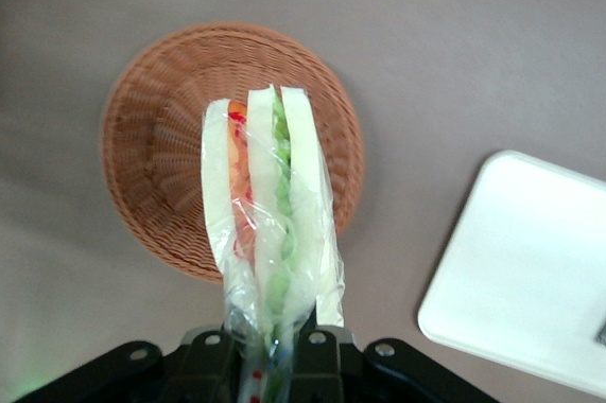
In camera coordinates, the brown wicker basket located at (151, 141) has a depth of 49 centimeters.
